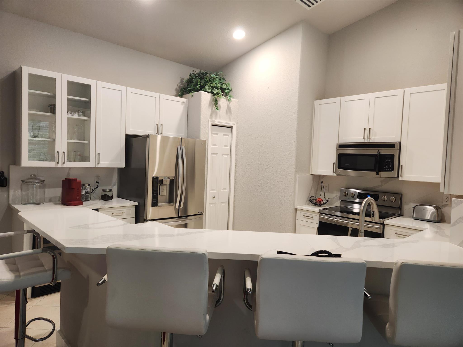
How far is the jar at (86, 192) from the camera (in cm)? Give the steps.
Opposite edges: (85, 183), (85, 201)
Physical span ≈ 23.1 cm
Span in the image = 201 - 183 = 18 px
Focal length ≈ 310 px
Depth = focal length × physical span / span in the image = 310 × 23.1 / 18 = 397.8 cm
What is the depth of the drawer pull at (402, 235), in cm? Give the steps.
Opposite edges: (394, 233), (409, 236)
Physical span ≈ 15.6 cm
Span in the image = √((409 - 394)² + (236 - 233)²) = 15 px
Depth = focal length × physical span / span in the image = 310 × 15.6 / 15 = 322.4 cm
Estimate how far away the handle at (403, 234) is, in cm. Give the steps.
Opposite edges: (394, 234), (410, 234)
Physical span ≈ 16.7 cm
Span in the image = 410 - 394 = 16 px
Depth = focal length × physical span / span in the image = 310 × 16.7 / 16 = 323.6 cm
